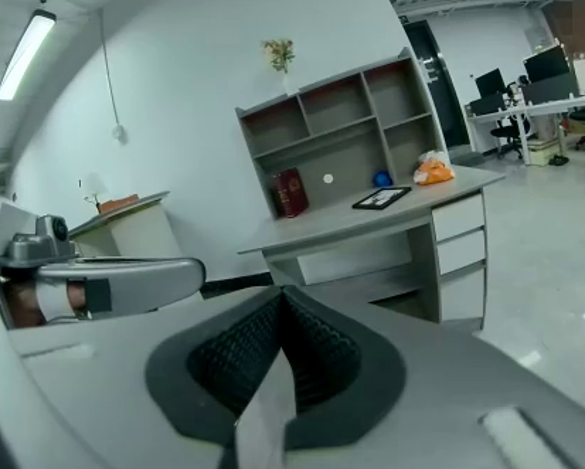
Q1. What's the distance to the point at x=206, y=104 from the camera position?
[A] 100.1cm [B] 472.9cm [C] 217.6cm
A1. [A]

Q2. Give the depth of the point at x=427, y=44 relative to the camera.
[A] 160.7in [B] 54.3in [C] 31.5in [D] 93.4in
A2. [D]

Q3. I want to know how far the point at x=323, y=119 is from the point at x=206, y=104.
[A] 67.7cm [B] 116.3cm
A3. [A]

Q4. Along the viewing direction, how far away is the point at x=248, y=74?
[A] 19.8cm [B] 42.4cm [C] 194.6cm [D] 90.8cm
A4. [D]

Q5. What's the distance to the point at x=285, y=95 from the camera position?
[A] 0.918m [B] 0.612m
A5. [A]

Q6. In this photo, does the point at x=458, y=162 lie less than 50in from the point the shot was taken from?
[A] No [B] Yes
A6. [A]

